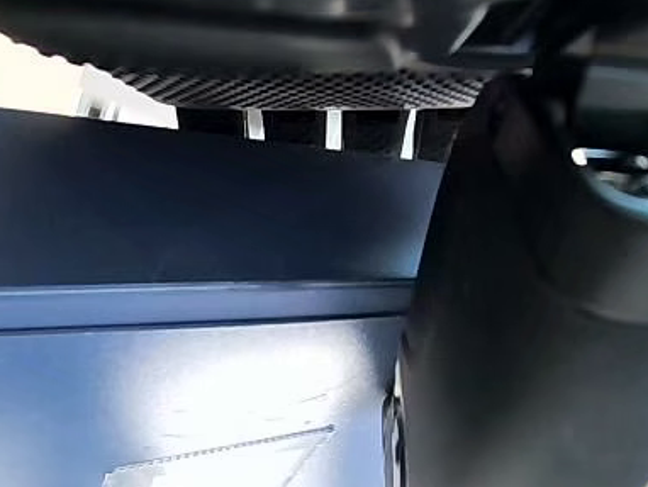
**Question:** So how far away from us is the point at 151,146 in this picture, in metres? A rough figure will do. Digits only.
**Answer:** 0.09

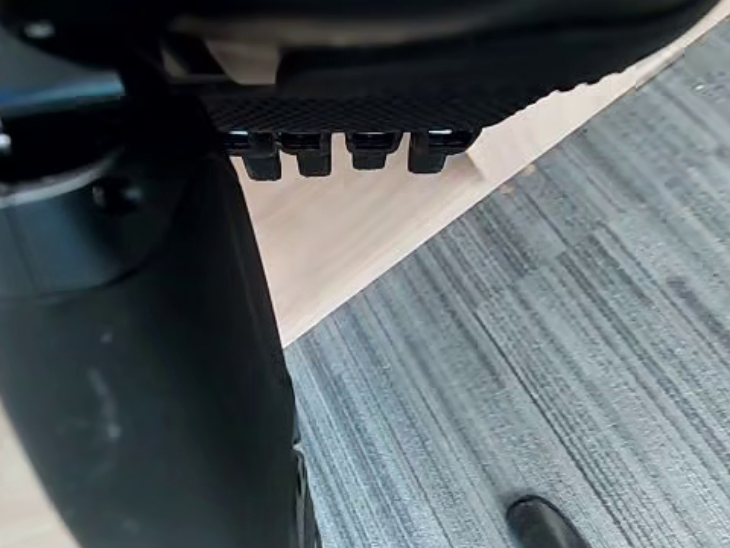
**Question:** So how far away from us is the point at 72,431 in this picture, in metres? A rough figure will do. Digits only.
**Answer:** 0.05

